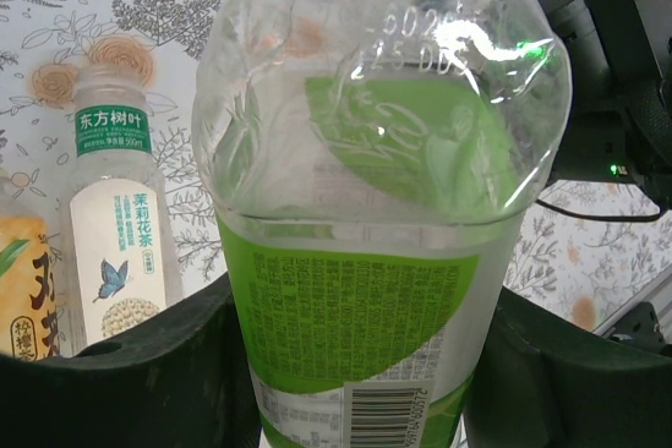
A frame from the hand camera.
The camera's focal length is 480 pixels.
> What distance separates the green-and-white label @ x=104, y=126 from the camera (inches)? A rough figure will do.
The depth is 11 in.
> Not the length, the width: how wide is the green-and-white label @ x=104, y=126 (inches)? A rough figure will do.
About 1 in, judging by the image.
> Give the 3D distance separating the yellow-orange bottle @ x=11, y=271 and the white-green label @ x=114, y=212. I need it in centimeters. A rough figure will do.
About 5 cm apart.
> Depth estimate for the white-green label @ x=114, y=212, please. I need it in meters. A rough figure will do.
Somewhere near 0.26 m.
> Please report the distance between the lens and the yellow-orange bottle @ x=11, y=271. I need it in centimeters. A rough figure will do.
About 23 cm from the camera.
